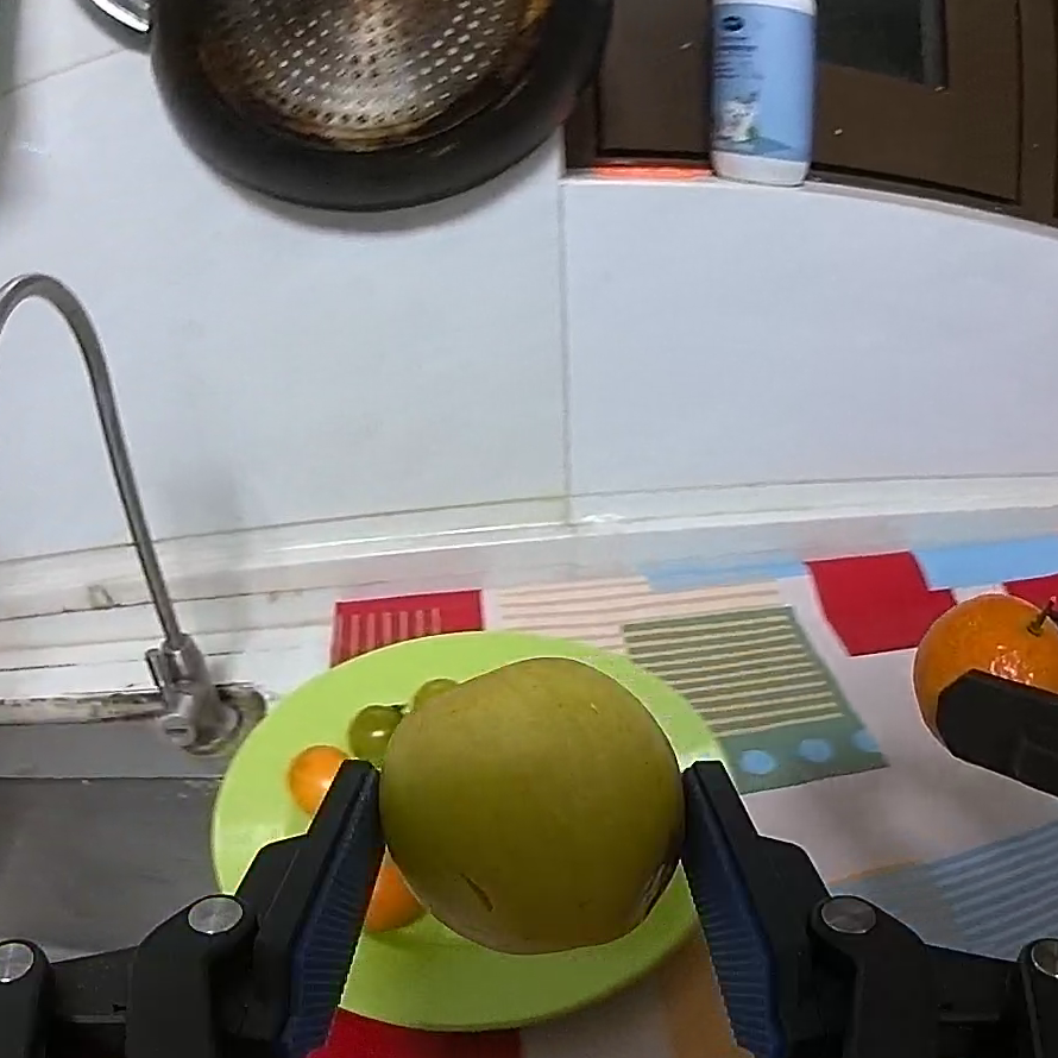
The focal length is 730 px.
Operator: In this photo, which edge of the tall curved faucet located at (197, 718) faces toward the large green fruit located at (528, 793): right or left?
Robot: right
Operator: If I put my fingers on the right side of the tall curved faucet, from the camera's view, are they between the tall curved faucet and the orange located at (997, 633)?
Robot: yes
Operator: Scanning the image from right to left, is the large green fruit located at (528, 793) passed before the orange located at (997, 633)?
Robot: no
